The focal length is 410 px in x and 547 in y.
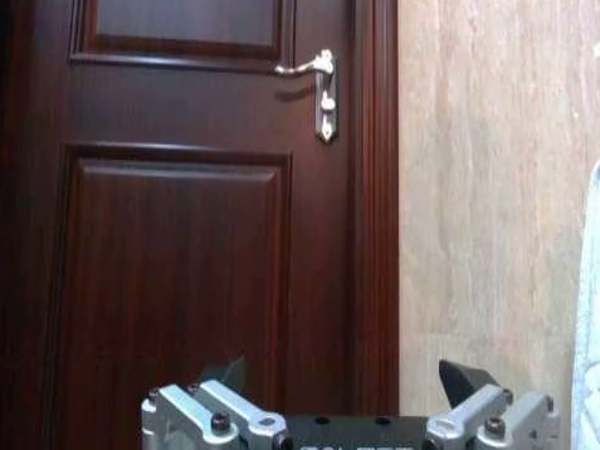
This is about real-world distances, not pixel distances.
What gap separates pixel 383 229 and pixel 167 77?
0.476 meters

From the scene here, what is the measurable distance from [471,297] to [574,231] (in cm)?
21.3

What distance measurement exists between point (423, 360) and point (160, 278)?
19.21 inches

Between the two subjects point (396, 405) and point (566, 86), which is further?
point (566, 86)

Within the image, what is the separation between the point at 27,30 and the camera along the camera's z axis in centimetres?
82.5

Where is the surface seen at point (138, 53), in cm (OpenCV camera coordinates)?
(-31.3, -25.2, 82.5)

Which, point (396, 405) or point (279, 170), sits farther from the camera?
point (279, 170)

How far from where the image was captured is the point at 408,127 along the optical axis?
2.354 ft

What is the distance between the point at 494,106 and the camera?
0.726m

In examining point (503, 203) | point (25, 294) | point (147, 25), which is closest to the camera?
point (503, 203)

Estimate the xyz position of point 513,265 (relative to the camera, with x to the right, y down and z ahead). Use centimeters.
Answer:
(37.4, 5.4, 69.0)

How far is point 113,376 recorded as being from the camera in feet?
2.494

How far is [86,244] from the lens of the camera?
78.2cm

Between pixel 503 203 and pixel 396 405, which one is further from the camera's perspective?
pixel 503 203

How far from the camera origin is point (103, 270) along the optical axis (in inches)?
30.62

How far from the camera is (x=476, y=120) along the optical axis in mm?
722

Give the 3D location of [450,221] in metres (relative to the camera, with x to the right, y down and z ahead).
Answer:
(0.264, -0.004, 0.698)

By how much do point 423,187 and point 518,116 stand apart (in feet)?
0.687

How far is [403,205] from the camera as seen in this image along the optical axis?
2.296ft

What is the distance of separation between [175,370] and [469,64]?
2.249 feet

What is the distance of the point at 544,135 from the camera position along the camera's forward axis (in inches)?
28.34

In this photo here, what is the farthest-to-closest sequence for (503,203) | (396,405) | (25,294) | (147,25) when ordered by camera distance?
(147,25)
(25,294)
(503,203)
(396,405)

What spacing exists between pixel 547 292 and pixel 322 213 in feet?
1.361
